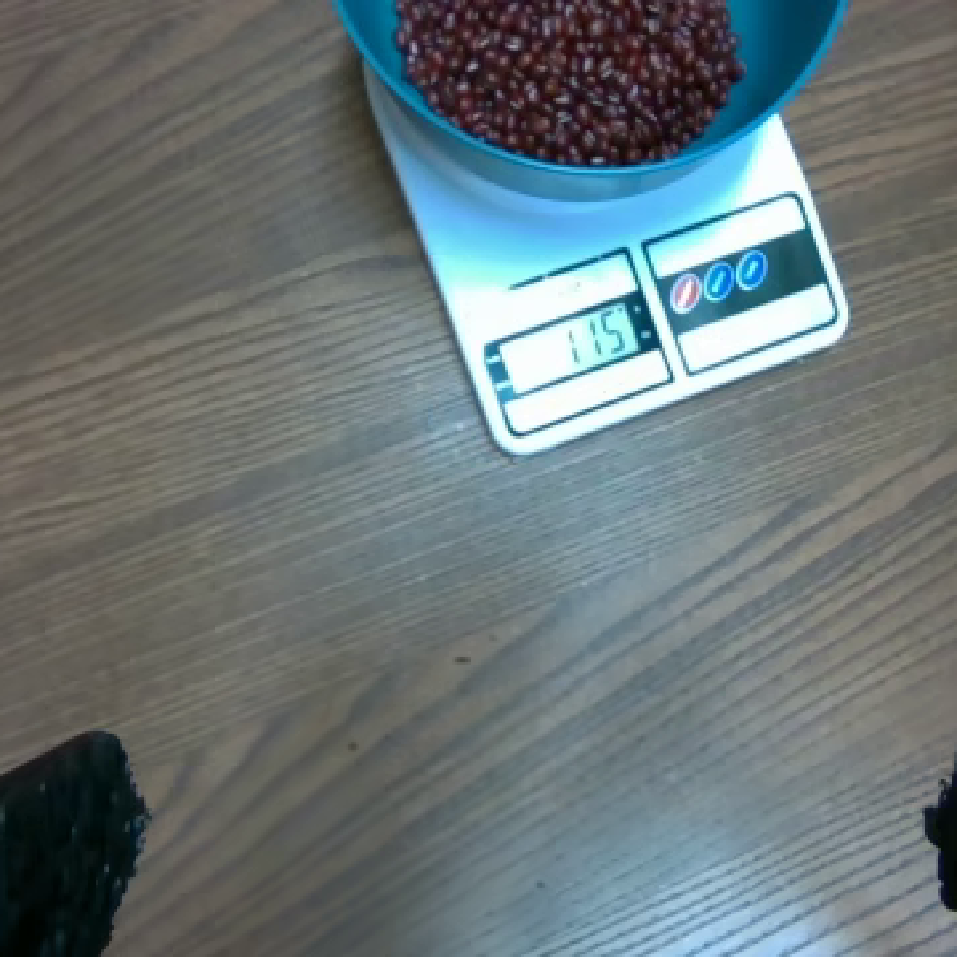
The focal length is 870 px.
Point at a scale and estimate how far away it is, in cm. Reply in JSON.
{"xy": [628, 301], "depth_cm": 33.8}
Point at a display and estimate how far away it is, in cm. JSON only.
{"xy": [583, 344], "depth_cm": 33.7}
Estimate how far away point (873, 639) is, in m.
0.35
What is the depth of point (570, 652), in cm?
34.2
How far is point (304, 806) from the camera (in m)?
0.33
